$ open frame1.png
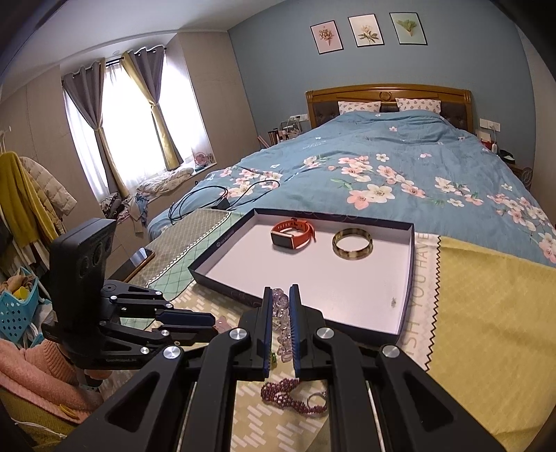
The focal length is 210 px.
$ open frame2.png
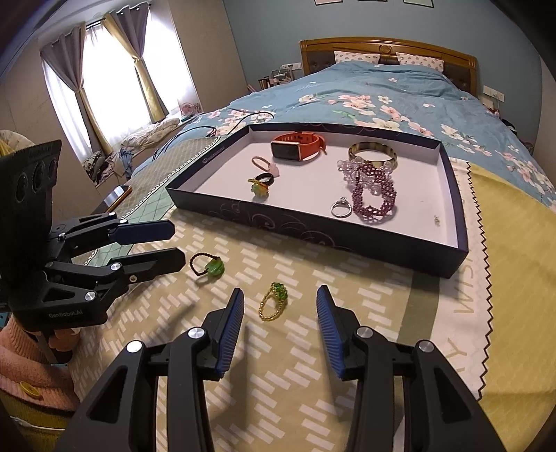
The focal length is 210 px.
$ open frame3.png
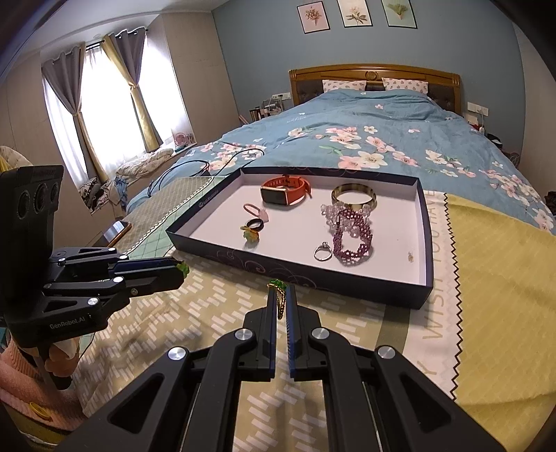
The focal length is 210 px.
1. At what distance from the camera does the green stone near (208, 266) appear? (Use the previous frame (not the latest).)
Roughly 16.2 centimetres.
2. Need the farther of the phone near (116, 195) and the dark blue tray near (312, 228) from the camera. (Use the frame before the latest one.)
The phone, I'd say.
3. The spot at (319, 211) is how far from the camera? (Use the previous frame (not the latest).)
18.7 centimetres.
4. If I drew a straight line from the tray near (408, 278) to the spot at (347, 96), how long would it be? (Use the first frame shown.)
My estimate is 220.2 centimetres.
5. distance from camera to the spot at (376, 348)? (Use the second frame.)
6.6 centimetres, roughly.
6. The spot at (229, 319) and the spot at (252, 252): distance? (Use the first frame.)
Best guess: 13.1 centimetres.
